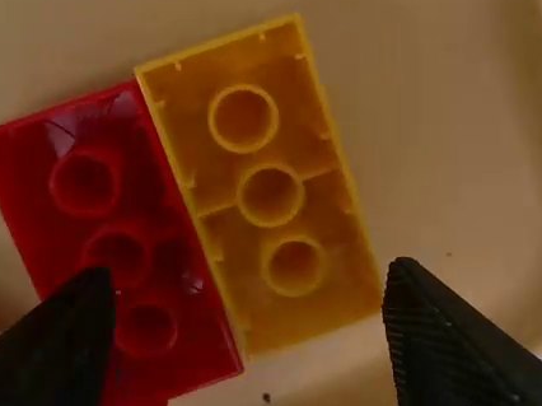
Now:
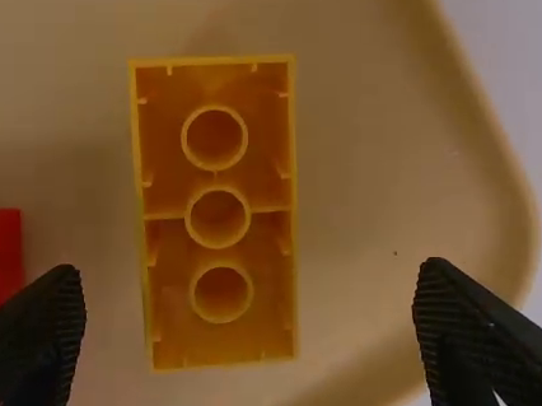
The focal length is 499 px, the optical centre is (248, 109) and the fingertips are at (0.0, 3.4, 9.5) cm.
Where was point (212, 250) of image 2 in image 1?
[273, 229]
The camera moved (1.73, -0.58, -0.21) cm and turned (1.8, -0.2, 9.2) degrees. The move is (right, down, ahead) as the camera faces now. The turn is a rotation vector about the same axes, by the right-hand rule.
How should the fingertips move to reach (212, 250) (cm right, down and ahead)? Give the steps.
Match in image 1: (273, 229)
Lens distortion: small
With the camera's turn undone = (273, 229) rotated by (-1.8, 0.2, -9.2) degrees = (295, 240)
Disparity in x = 295 − 212 = 83 px
Pixels from centre = 295 − 248 = 47 px
Depth = (focal length × move right − pixels from centre × move ahead) / disparity = (499 × 1.73 − 47 × (-0.21)) / 83 = (863.27 − (-9.87)) / 83 = 873.14 / 83 = 10.5 cm
Right of the camera = (x − centre x) × depth / focal length = (212 − 248) × 10.5 / 499 = -0.8 cm
Down from the camera = (y − centre y) × depth / focal length = (250 − 109) × 10.5 / 499 = 3.0 cm
From the fingertips = (right, down, depth) − fingertips = (-0.8, 3.0, 10.5) − (0.0, 3.4, 9.5) = (-0.8, -0.4, 1.0) cm
If I closed now, would that point be between the fingertips? maybe
